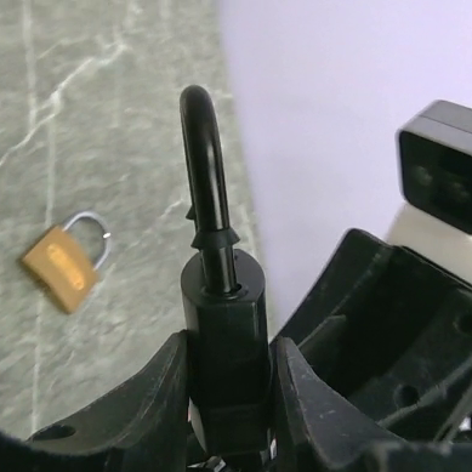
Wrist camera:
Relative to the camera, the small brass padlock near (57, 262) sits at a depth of 42 cm.
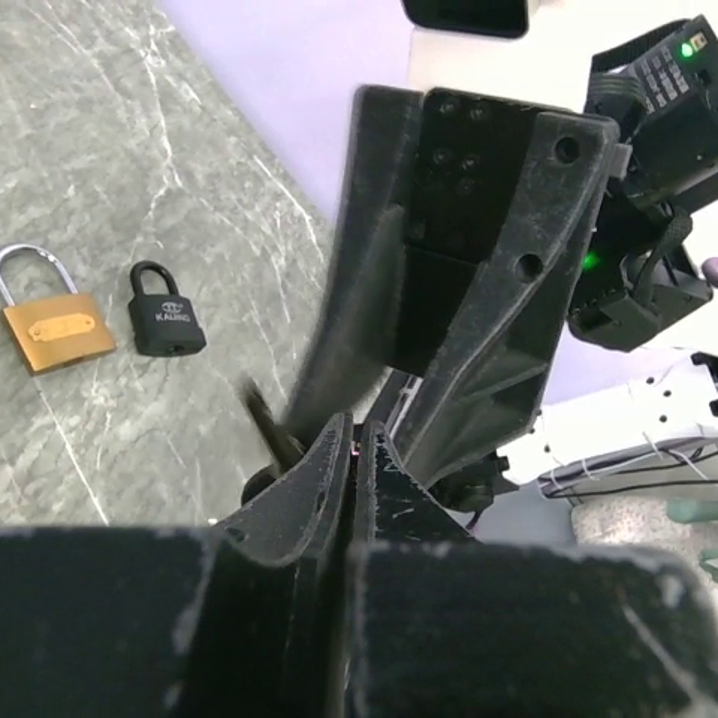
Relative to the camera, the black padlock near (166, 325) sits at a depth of 49 cm.
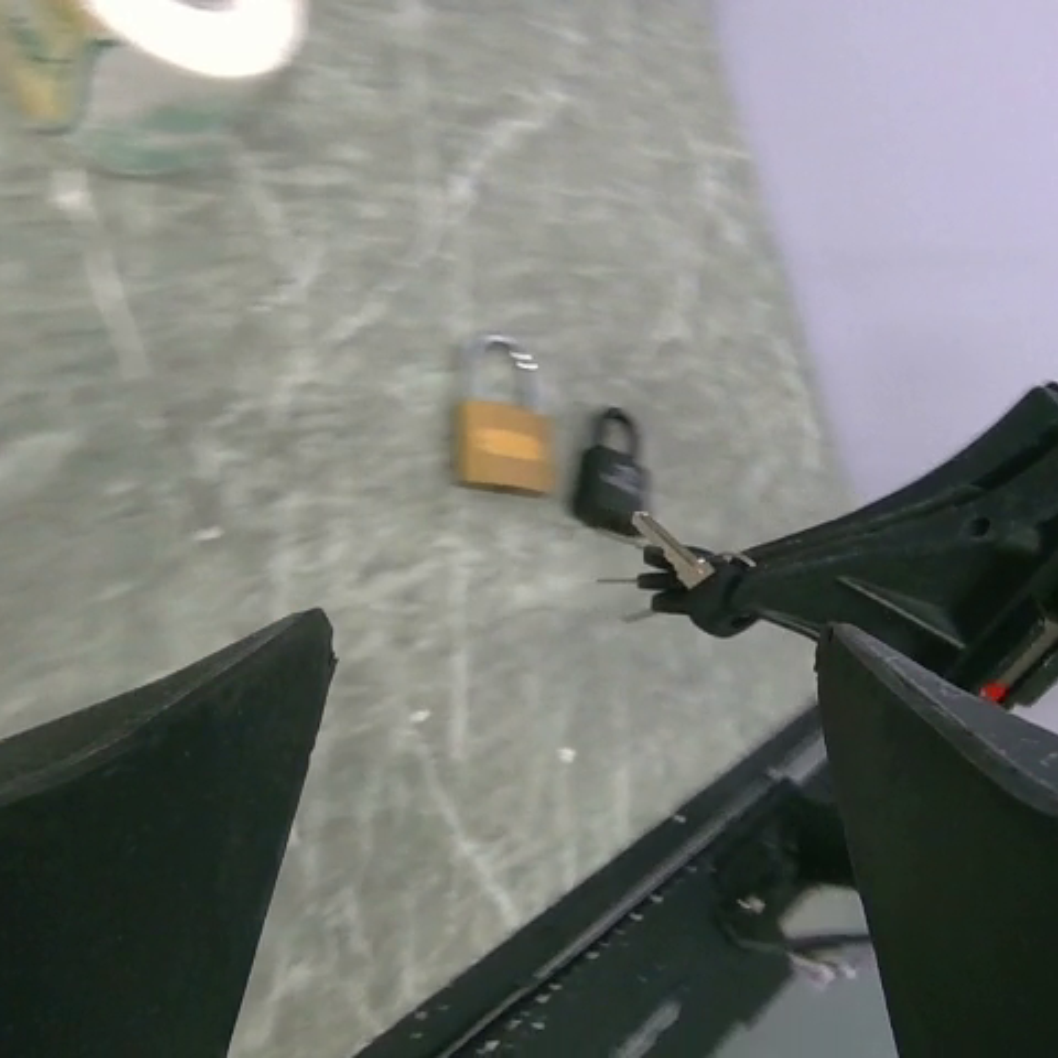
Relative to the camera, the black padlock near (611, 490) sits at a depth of 56 cm.
